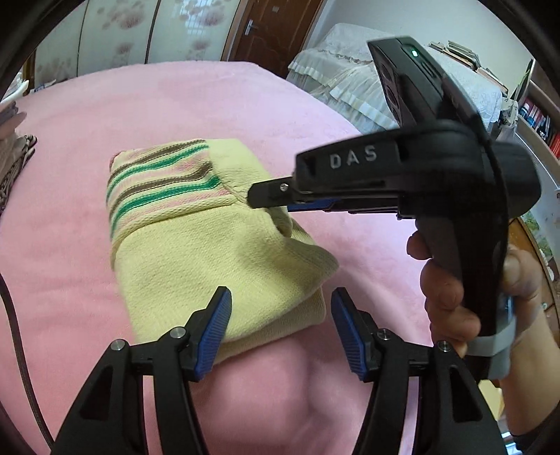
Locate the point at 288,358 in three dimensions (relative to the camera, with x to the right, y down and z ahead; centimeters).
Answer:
(0.8, 9.9, 15.8)

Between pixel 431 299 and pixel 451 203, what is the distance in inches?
2.17

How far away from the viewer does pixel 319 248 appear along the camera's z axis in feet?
0.535

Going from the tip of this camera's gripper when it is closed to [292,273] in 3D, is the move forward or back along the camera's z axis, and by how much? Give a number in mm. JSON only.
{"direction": "forward", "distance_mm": 23}

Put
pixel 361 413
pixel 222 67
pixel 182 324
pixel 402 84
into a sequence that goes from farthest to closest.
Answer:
pixel 222 67, pixel 361 413, pixel 182 324, pixel 402 84

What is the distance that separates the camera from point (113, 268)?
0.467 ft

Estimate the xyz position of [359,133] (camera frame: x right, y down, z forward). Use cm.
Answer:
(25.7, -33.4, 59.7)

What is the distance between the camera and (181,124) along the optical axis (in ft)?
1.135

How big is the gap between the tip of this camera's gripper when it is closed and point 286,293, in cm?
1.7

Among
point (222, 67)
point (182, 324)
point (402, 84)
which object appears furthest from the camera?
point (222, 67)

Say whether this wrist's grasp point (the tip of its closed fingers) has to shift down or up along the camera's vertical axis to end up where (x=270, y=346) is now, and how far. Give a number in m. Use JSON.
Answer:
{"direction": "down", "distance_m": 0.053}

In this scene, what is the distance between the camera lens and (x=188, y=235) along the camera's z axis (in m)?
0.145

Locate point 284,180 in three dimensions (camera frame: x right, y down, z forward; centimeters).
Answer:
(0.3, -3.8, 13.7)

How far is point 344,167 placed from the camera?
7.8cm

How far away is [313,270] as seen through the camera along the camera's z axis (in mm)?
158

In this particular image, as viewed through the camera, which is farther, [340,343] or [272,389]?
[340,343]

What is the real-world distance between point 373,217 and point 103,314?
1.225ft

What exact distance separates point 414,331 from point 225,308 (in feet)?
0.800

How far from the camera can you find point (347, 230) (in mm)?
287

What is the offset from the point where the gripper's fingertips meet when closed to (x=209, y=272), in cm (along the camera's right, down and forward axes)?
(-4.6, -1.2, 0.8)

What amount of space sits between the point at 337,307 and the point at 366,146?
0.255 feet

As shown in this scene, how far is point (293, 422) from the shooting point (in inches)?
4.80

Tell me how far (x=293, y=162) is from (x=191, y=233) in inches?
10.04

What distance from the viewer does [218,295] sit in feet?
0.351

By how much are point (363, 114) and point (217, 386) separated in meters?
1.317

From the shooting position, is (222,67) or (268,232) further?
(222,67)

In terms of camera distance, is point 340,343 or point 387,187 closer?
point 387,187
